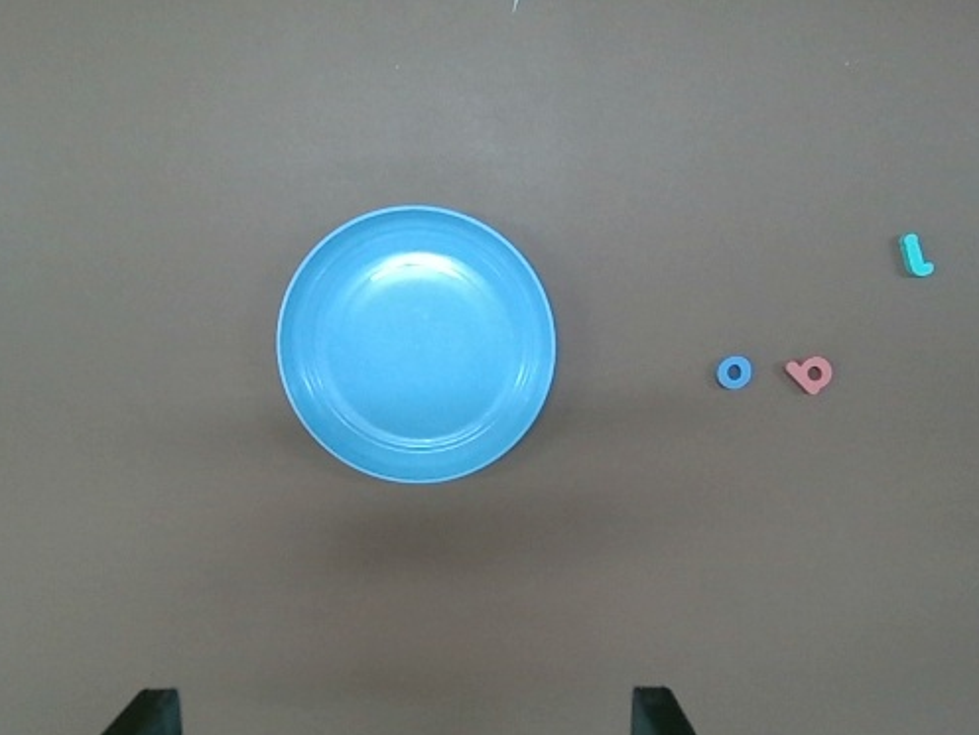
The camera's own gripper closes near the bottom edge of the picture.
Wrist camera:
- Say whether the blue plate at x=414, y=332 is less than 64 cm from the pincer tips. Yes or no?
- yes
